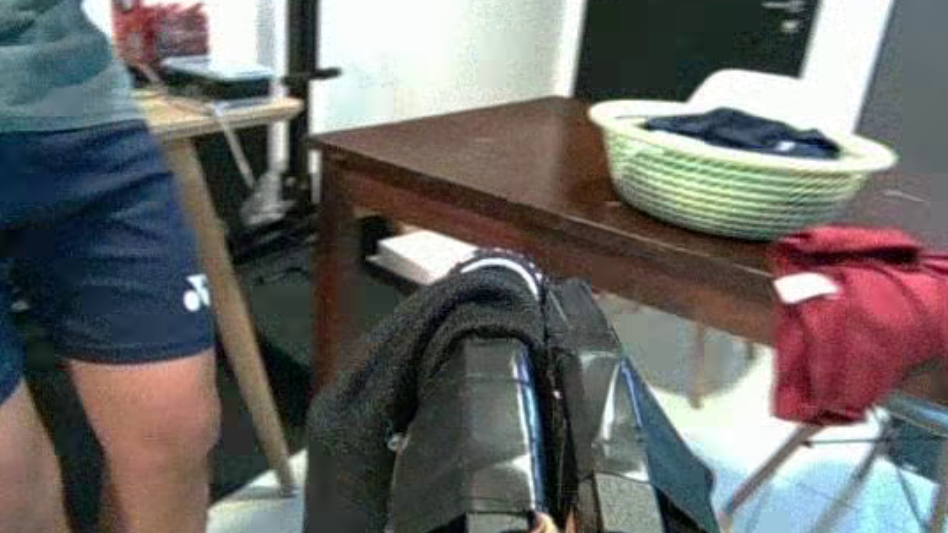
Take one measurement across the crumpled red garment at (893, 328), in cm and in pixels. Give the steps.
Actual span ≈ 13.0 cm
Edge pixels: (893, 228), (893, 390)
Span in the image = 390 − 228 = 162 px
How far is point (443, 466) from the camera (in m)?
0.07
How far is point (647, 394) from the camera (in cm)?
8.2
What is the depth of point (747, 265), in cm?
58.4
